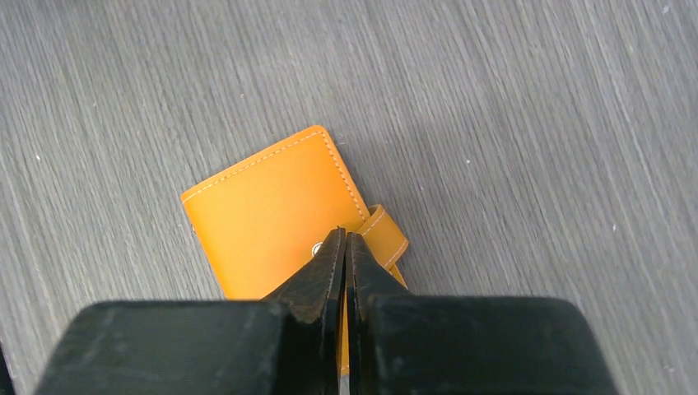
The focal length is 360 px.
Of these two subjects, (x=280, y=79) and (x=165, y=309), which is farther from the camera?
(x=280, y=79)

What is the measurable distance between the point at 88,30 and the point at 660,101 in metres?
0.285

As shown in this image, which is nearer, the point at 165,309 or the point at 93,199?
the point at 165,309

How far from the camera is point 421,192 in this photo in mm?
174

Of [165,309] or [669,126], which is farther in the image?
[669,126]

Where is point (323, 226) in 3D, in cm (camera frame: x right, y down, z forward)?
(-1.2, 1.2, 15.5)

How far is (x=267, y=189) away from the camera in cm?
15.6

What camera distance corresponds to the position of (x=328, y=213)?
156 millimetres

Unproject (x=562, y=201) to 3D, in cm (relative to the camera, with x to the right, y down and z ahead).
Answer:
(10.3, 0.1, 17.2)

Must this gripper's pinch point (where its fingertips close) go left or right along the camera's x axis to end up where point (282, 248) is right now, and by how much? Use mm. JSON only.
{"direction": "left", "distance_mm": 27}

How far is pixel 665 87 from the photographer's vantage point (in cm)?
17.2

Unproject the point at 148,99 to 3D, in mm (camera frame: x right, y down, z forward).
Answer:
(-101, -49, 176)

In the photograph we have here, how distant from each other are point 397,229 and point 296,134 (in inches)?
2.44

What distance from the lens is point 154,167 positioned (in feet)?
0.578

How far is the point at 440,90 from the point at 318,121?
6.1 centimetres

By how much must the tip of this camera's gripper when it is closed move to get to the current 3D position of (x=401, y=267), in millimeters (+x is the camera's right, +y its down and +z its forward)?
(28, 16, 24)

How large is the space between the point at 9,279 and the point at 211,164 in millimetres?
118

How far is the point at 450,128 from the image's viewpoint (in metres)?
0.173

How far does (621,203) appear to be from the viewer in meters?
0.172

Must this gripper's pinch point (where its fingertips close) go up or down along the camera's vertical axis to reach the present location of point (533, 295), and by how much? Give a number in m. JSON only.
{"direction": "down", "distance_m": 0.031}

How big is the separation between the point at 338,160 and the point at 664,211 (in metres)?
0.161

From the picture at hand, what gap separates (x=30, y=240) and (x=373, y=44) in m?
0.198

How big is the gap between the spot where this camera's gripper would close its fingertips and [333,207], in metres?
0.015

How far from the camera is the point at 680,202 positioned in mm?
171

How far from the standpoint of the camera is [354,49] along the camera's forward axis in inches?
6.86
